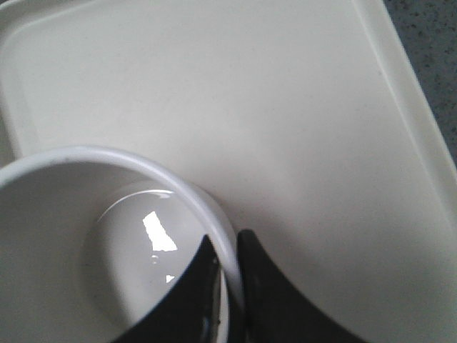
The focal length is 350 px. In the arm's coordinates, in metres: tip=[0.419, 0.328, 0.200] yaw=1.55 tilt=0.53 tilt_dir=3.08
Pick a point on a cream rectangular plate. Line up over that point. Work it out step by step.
Cream rectangular plate: pixel (288, 106)
Spot straight below the gripper: (235, 259)
Gap right in the image ≈ 0.033 m
Gap up in the image ≈ 0.076 m
Image right, in the arm's axes = (cos(yaw), sin(yaw)) = (cos(1.55), sin(1.55)) = (0.021, 1.000)
Image up, in the arm's axes = (-sin(yaw), cos(yaw)) = (-1.000, 0.021)
Move = gap right × image right + gap up × image up = 0.033 × (0.021, 1.000) + 0.076 × (-1.000, 0.021) = (-0.075, 0.035) m
Goal = tip + move = (0.419, 0.328) + (-0.075, 0.035) = (0.344, 0.363) m
Distance to move = √((-0.075)² + 0.035²) = 0.083 m
Lined up before the move (within 0.02 m)? 0.083 ≥ 0.02, so no
